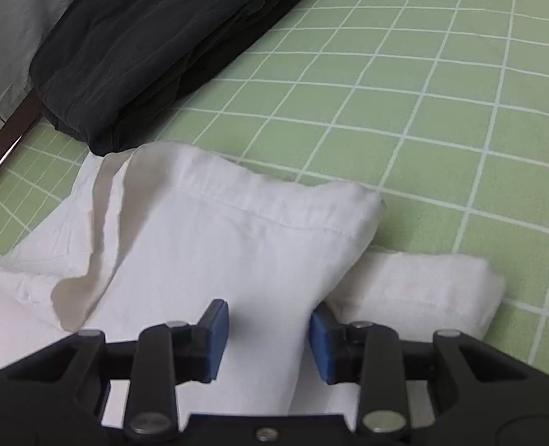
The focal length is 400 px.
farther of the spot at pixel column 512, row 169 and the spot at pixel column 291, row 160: the spot at pixel column 291, row 160
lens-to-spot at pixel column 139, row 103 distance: 29.8 cm
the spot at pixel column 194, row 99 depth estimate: 32.6 cm
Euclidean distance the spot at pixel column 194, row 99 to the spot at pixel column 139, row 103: 4.9 cm
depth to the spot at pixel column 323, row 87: 26.8 cm
